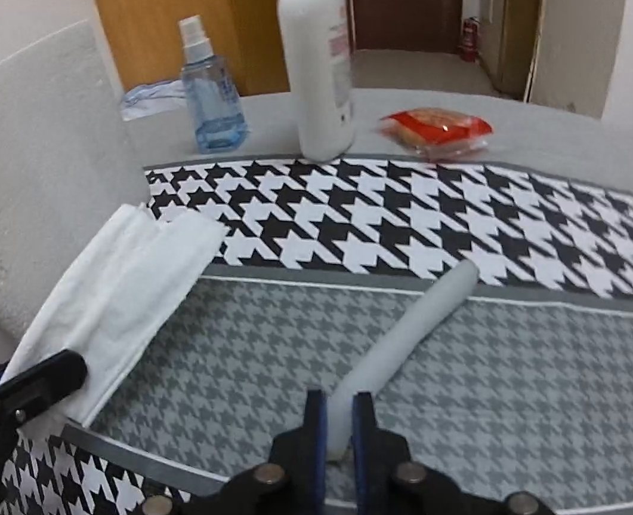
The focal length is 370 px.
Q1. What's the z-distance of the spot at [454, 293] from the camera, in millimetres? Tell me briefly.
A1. Measured from the camera, the spot at [454, 293] is 165 mm away.

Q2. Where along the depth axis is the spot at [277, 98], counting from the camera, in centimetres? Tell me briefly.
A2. Looking through the camera, the spot at [277, 98] is about 38.9 cm away.

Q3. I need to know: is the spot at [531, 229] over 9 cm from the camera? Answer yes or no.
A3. Yes.

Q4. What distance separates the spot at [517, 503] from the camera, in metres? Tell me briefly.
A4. The spot at [517, 503] appears at a camera distance of 0.056 m.

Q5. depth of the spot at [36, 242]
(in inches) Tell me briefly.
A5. The camera is separated from the spot at [36, 242] by 6.3 in.

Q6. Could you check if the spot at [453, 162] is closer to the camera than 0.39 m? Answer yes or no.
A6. Yes.

